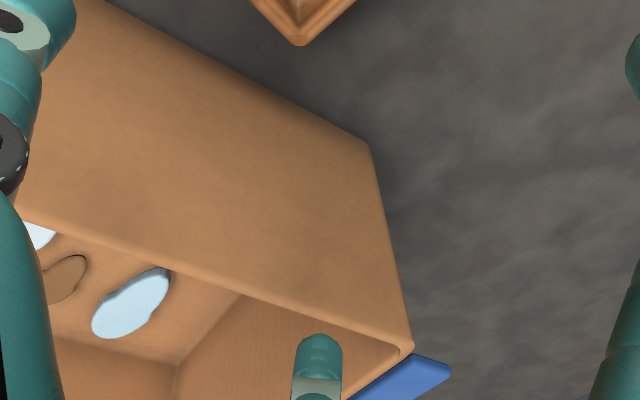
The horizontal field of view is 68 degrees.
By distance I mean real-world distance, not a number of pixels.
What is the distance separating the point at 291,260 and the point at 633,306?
0.178 meters

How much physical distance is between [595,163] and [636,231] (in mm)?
117

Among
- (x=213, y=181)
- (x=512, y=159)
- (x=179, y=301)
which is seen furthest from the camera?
(x=179, y=301)

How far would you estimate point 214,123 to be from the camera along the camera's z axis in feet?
0.886

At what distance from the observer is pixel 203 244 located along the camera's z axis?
0.206 m

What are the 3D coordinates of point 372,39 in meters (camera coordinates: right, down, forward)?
(0.035, -0.108, 0.321)

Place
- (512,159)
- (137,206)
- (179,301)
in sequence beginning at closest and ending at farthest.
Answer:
(137,206), (512,159), (179,301)

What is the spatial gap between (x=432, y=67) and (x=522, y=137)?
0.343ft

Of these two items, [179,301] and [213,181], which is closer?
[213,181]

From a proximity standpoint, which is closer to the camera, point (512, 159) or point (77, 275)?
point (512, 159)

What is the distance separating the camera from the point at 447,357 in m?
0.613

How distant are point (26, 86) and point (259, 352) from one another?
1.120 ft

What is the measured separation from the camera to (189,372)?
524mm

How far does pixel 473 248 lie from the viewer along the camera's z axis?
0.472m

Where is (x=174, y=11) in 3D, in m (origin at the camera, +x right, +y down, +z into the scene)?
(-0.092, -0.119, 0.301)

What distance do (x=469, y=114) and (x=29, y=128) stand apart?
1.090 ft

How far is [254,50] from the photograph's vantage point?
0.321m

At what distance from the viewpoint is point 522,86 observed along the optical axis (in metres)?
0.352

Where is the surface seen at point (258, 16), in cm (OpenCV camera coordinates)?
(-4.0, -11.8, 30.6)

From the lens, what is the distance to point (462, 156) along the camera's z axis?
1.289 feet

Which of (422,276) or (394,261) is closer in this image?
(394,261)

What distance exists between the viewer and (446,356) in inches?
24.07

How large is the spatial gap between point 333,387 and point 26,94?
4.93 inches
